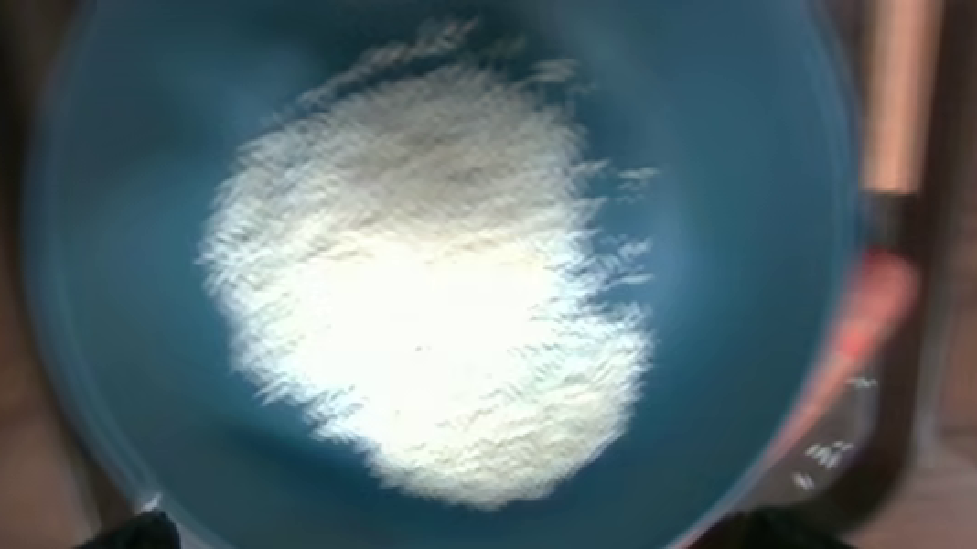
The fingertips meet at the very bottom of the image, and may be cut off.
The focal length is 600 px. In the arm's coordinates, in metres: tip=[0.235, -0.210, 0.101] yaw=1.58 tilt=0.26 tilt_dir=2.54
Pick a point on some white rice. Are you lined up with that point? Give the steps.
White rice: pixel (408, 277)
Where the gripper would land: (401, 360)
Gap right in the picture ≈ 0.002 m
Gap up in the picture ≈ 0.027 m
Picture right, in the arm's axes = (cos(yaw), sin(yaw)) = (cos(1.58), sin(1.58)) = (-0.009, 1.000)
Picture up, in the arm's axes = (-sin(yaw), cos(yaw)) = (-1.000, -0.009)
Move = gap right × picture right + gap up × picture up = 0.002 × (-0.009, 1.000) + 0.027 × (-1.000, -0.009) = (-0.027, 0.002) m
Target = tip + move = (0.235, -0.210) + (-0.027, 0.002) = (0.208, -0.208) m
Length of the move = √((-0.027)² + 0.002²) = 0.027 m
Lined up (within 0.02 m)? 0.027 ≥ 0.02, so no
